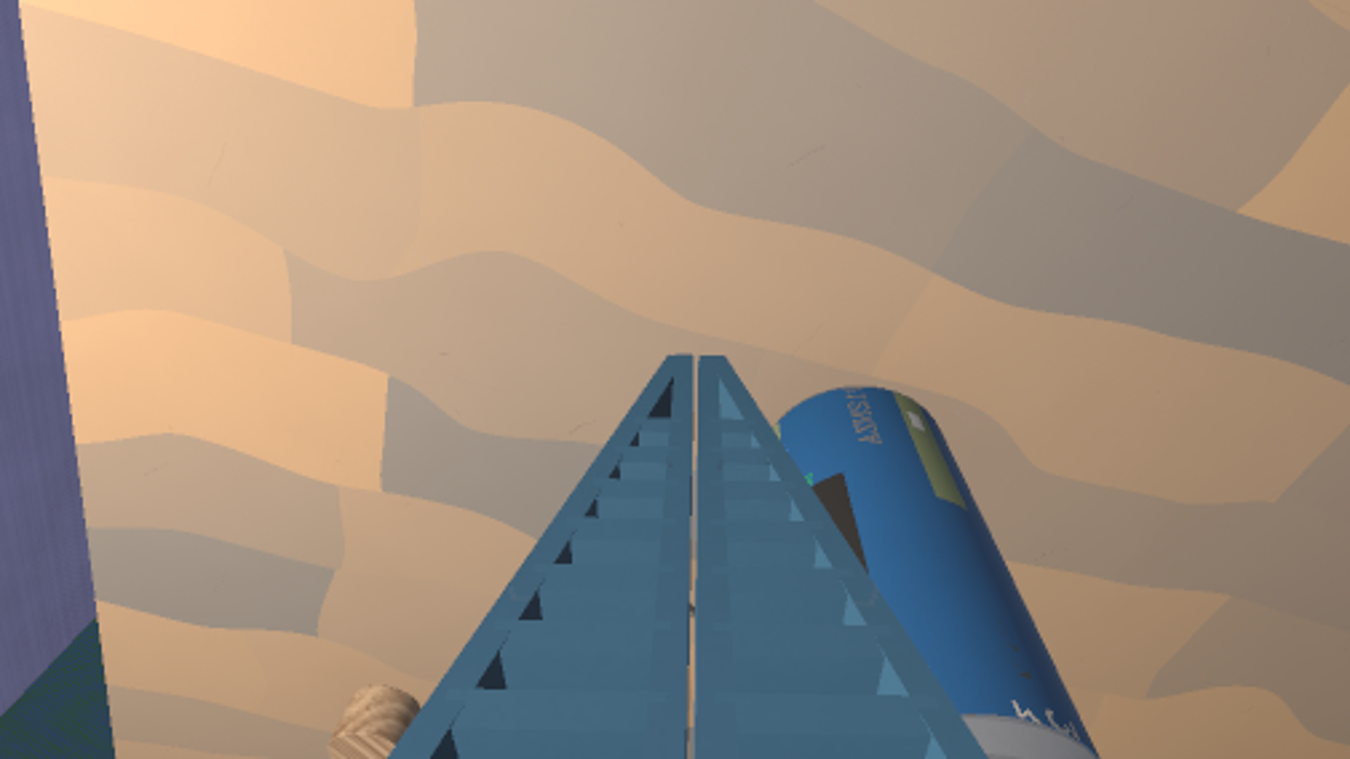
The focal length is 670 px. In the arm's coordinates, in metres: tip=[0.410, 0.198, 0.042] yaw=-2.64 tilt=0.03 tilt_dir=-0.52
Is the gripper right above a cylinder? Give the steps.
Cylinder: pixel (372, 728)
Going straight down, the gripper lands at: (704, 187)
Gap right in the picture ≈ -0.145 m
Gap up in the picture ≈ -0.246 m
Picture right, in the arm's axes = (cos(yaw), sin(yaw)) = (cos(-2.64), sin(-2.64)) = (-0.877, -0.481)
Picture up, in the arm's axes = (-sin(yaw), cos(yaw)) = (0.481, -0.877)
Move = gap right × picture right + gap up × picture up = -0.145 × (-0.877, -0.481) + (-0.246) × (0.481, -0.877) = (0.009, 0.285) m
Goal = tip + move = (0.410, 0.198) + (0.009, 0.285) = (0.419, 0.483) m
Length of the move = √(0.009² + 0.285²) = 0.285 m
Lined up (within 0.02 m)? 0.285 ≥ 0.02, so no
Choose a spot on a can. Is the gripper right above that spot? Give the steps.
Can: pixel (942, 575)
Going straight down, the gripper lands at: (704, 187)
Gap right in the picture ≈ 0.058 m
Gap up in the picture ≈ -0.068 m
Picture right, in the arm's axes = (cos(yaw), sin(yaw)) = (cos(-2.64), sin(-2.64)) = (-0.877, -0.481)
Picture up, in the arm's axes = (-sin(yaw), cos(yaw)) = (0.481, -0.877)
Move = gap right × picture right + gap up × picture up = 0.058 × (-0.877, -0.481) + (-0.068) × (0.481, -0.877) = (-0.084, 0.032) m
Goal = tip + move = (0.410, 0.198) + (-0.084, 0.032) = (0.326, 0.230) m
Length of the move = √((-0.084)² + 0.032²) = 0.090 m
Lined up (within 0.02 m)? 0.090 ≥ 0.02, so no
